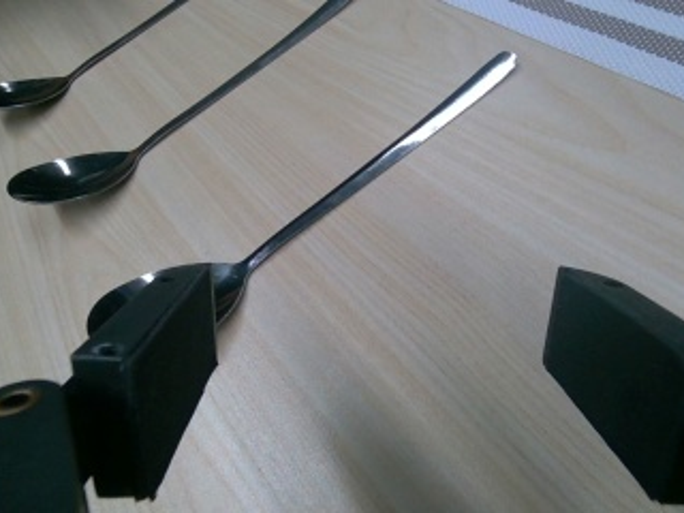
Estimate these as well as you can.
depth at the surface at [30, 152]: 0.23 m.
more distant of the surface at [584, 293] / the surface at [415, 270]: The surface at [415, 270].
the surface at [69, 249] depth value: 0.19 m.
the surface at [246, 402] z distance from camera: 0.14 m.
which nearer the surface at [629, 212] vs the surface at [278, 133]: The surface at [629, 212].
